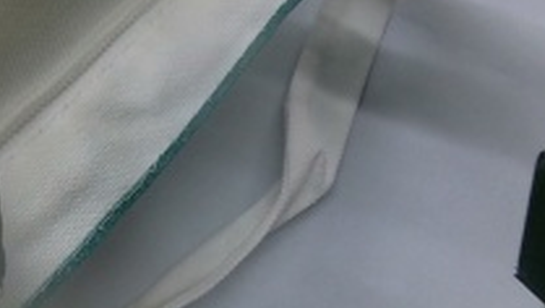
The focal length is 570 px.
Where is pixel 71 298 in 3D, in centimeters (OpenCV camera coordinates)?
(-6.6, 4.8, 18.1)

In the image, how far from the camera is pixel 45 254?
0.376 feet

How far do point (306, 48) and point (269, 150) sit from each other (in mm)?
39

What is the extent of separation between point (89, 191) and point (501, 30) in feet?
0.495

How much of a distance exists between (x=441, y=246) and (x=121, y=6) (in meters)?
0.118

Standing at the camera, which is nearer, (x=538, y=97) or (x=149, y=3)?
(x=149, y=3)

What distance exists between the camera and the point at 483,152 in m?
0.188

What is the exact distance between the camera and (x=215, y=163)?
19.3 cm

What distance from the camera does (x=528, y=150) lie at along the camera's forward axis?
187 mm

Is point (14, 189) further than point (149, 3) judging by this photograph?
No

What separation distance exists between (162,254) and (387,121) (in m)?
0.086

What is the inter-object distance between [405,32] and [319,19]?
0.099 feet

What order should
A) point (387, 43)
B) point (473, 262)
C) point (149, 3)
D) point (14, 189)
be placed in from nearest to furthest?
point (14, 189), point (149, 3), point (473, 262), point (387, 43)

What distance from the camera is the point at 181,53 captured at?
0.438 ft

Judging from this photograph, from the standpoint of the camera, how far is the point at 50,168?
0.119m

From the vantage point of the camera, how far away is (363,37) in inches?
7.99

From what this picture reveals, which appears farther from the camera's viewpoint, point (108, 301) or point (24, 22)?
point (108, 301)

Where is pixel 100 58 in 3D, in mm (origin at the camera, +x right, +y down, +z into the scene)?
(-41, -23, 130)

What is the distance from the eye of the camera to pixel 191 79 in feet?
0.436

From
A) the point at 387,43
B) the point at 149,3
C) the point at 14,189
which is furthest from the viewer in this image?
the point at 387,43

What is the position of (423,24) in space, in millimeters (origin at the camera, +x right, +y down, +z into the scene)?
(52, -45, 204)

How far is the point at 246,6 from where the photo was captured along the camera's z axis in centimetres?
13.8

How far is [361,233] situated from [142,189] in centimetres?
8.0
